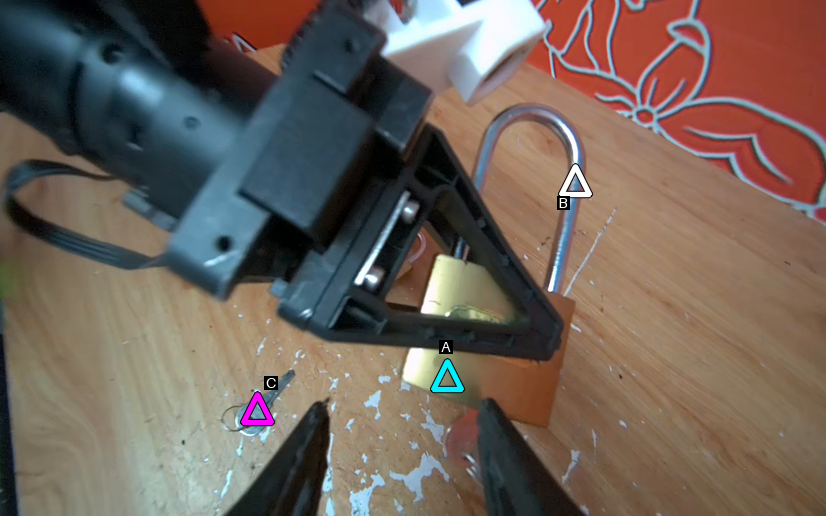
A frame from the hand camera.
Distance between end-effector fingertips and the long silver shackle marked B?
110 mm.

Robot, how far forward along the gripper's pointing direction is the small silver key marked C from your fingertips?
70 mm.

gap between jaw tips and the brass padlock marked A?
19 mm.

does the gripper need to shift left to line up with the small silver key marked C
Yep.

